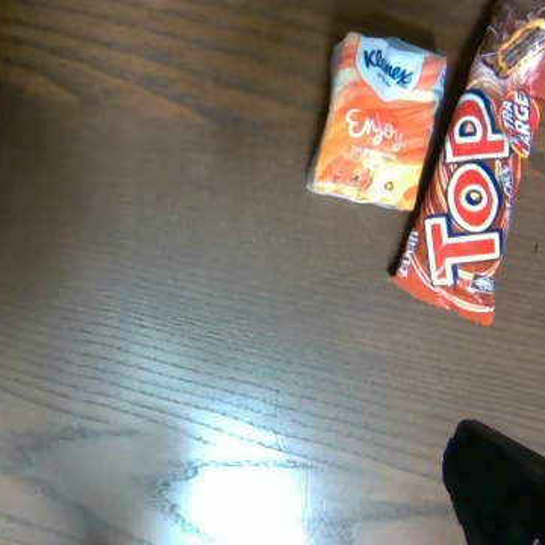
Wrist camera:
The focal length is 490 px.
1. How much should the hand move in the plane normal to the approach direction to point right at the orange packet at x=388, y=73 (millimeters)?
84 mm right, 56 mm up
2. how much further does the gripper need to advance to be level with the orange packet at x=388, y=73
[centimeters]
17.3 cm
